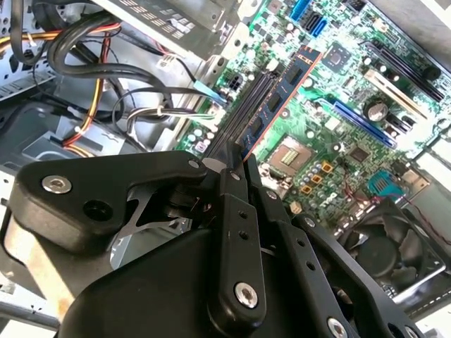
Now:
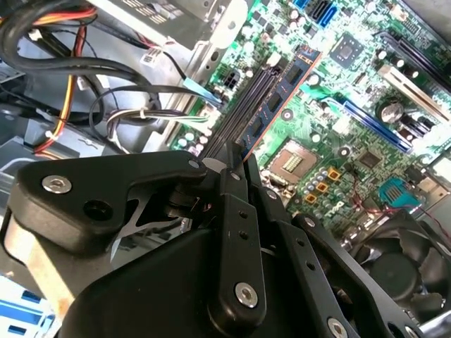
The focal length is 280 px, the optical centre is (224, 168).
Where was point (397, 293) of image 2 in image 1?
[380, 270]
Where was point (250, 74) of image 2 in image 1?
[252, 78]
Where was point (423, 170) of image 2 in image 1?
[407, 164]
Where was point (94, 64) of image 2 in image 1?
[117, 69]
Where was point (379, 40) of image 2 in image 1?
[364, 48]
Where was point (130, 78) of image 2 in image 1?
[147, 81]
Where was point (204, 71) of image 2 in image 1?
[211, 75]
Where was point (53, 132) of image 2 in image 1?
[81, 128]
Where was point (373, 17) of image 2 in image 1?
[358, 29]
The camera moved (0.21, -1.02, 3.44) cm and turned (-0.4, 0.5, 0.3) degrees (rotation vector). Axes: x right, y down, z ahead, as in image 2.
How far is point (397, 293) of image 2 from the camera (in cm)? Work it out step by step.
In image 1: (380, 270)
Lens distortion: small
With the camera's turn undone = (380, 270) rotated by (0.4, -0.5, -0.3) degrees = (377, 267)
Parallax in y = 267 - 293 = -26 px
Pixels from centre = 267 - 168 = 99 px
Depth = (focal length * move down - pixels from centre * move ahead) / parallax = (280 * (-1.02) - 99 * 3.44) / (-26) = (-285.6 - 340.56) / (-26) = -626.16 / (-26) = 24.1 cm
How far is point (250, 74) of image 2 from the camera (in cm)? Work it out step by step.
In image 1: (252, 78)
Lens distortion: small
With the camera's turn undone = (252, 78) rotated by (0.4, -0.5, -0.3) degrees = (249, 76)
Parallax in y = 76 - 74 = 2 px, too small to triangulate
Depth: about 24.1 cm
